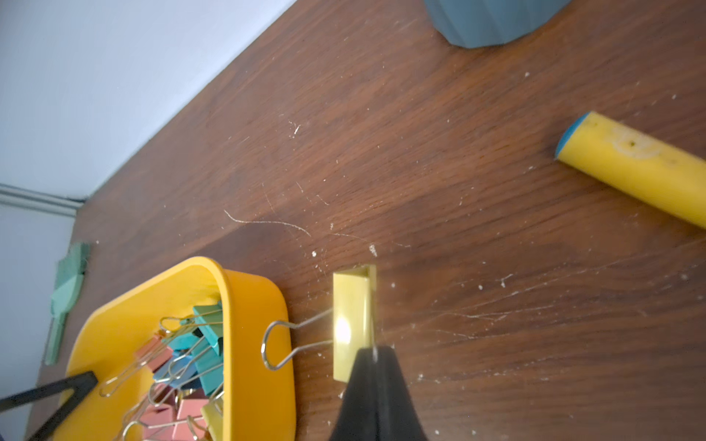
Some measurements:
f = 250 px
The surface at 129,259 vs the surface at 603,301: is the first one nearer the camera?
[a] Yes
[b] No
[b] No
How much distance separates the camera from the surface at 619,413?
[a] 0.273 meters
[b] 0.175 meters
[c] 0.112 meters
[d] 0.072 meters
[c] 0.112 meters
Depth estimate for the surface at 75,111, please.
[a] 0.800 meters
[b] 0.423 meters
[b] 0.423 meters
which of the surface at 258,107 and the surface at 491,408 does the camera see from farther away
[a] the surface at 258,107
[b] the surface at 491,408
[a] the surface at 258,107
